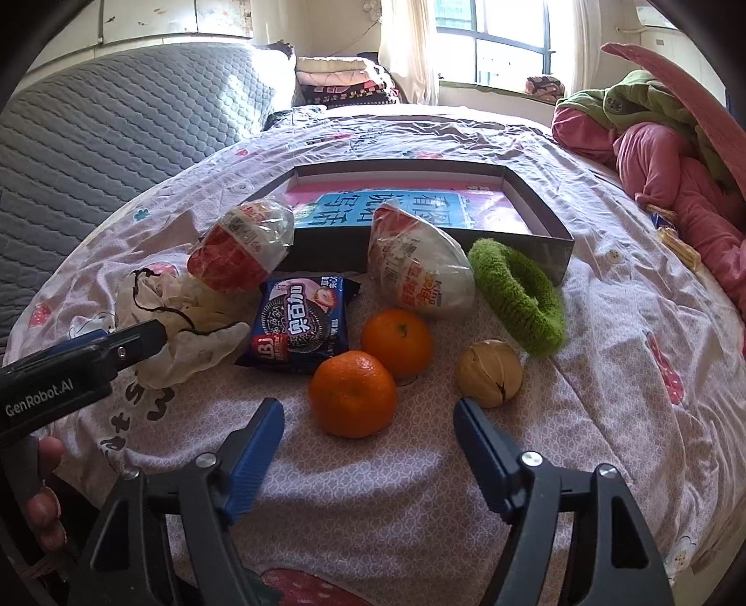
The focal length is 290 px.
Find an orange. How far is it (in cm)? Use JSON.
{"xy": [350, 390], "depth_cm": 11.6}
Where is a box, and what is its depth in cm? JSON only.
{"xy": [529, 226], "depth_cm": 23.5}
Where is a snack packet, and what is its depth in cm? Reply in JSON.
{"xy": [299, 329], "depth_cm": 15.0}
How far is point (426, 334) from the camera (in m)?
0.144
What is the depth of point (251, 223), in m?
0.157
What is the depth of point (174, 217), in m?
0.335
